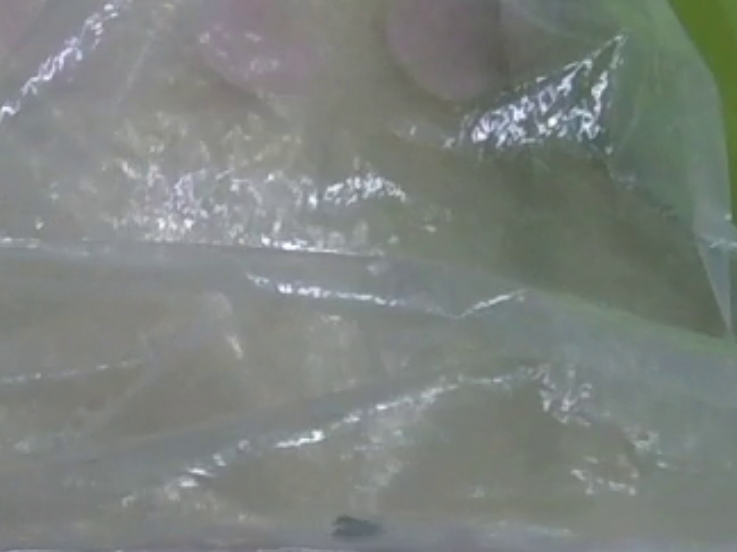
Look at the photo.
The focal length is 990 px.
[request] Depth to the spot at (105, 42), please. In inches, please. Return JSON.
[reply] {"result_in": 7.8}
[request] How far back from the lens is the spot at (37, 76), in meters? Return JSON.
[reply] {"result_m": 0.193}
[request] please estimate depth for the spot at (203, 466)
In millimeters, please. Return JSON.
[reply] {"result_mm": 190}
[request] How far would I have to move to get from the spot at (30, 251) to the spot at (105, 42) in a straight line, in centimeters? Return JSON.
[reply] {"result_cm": 4.6}
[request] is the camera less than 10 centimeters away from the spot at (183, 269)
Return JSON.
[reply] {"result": false}
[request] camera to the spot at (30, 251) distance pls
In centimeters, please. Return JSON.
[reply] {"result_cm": 18.9}
